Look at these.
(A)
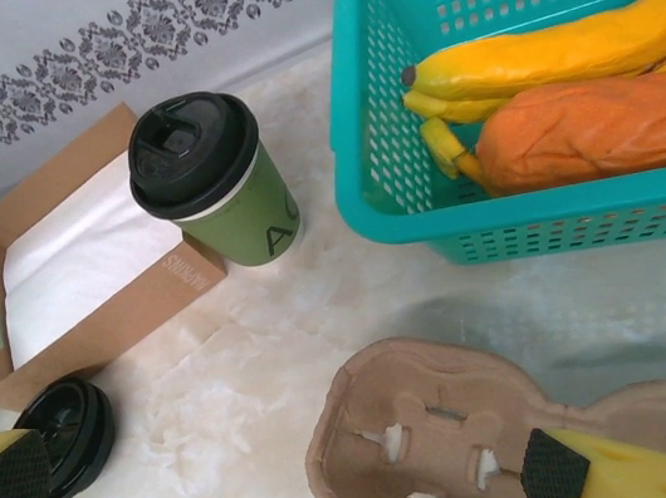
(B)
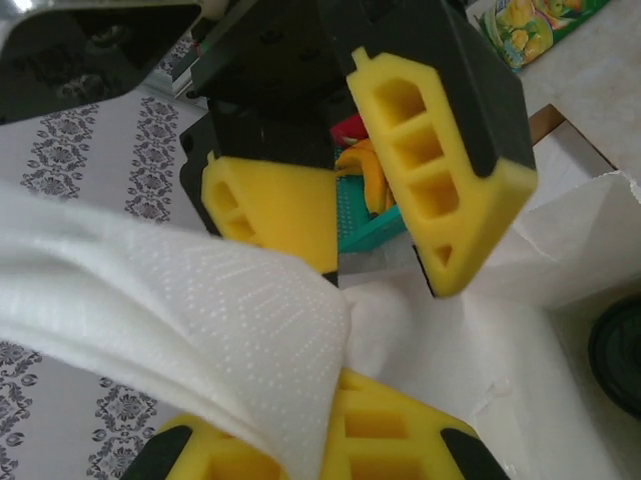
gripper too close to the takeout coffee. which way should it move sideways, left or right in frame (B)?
left
